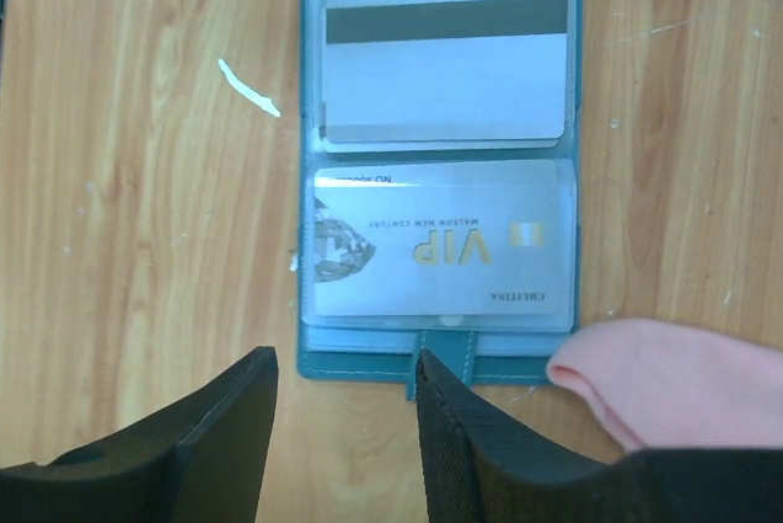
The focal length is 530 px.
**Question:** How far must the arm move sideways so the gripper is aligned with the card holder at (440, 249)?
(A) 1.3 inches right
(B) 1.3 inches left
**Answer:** A

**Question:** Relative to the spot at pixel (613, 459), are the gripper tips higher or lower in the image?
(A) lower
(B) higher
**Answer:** B

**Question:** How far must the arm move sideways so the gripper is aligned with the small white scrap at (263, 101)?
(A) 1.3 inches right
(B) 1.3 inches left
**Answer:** B

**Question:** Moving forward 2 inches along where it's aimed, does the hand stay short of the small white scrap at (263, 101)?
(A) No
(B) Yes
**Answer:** B

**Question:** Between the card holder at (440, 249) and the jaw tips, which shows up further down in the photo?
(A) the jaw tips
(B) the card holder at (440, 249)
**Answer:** A

